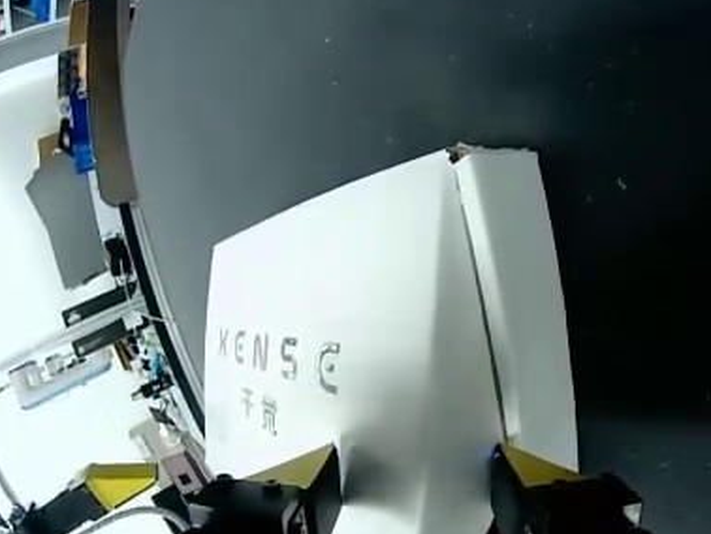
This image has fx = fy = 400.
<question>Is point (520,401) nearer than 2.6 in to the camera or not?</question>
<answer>no</answer>
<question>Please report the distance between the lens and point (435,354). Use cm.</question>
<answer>~9.7 cm</answer>
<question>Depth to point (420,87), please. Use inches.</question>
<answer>~5.5 in</answer>
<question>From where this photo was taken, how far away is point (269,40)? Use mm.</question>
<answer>~208 mm</answer>
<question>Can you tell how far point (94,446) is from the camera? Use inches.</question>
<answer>~100.1 in</answer>
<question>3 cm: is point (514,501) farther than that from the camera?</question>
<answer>yes</answer>
